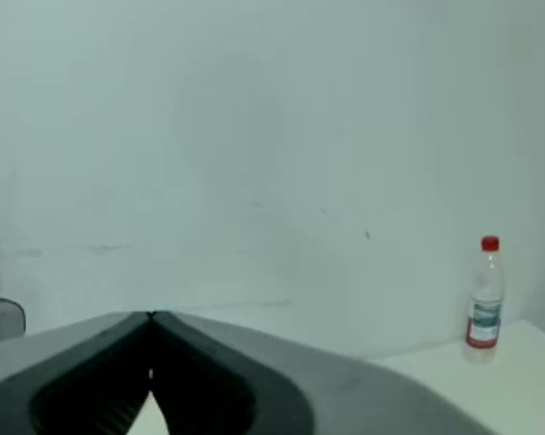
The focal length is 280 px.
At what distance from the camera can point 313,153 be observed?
0.571 meters

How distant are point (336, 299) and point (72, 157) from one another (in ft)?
2.318

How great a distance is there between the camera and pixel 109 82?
549 mm

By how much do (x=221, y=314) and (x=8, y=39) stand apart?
1.106m

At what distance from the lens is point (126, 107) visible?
1.831 ft

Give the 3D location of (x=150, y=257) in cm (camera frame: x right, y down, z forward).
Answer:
(-27.1, 9.9, 60.2)

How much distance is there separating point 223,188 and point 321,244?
8.85 inches

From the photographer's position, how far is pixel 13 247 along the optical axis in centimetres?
61.1

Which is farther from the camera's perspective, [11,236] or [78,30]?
[11,236]

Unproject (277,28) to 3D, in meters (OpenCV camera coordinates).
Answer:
(0.038, -0.395, 0.538)

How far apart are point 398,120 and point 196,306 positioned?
1.868 feet

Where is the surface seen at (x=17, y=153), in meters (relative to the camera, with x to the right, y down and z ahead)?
(-0.740, -0.172, 0.574)

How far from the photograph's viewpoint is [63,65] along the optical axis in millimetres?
540

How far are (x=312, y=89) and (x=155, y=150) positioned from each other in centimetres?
36.1

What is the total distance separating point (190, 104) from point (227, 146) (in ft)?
0.418

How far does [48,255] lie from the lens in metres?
0.608

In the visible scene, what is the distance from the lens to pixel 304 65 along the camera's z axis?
0.549m

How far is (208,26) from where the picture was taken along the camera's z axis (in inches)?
21.08

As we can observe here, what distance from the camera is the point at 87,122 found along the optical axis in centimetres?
56.3
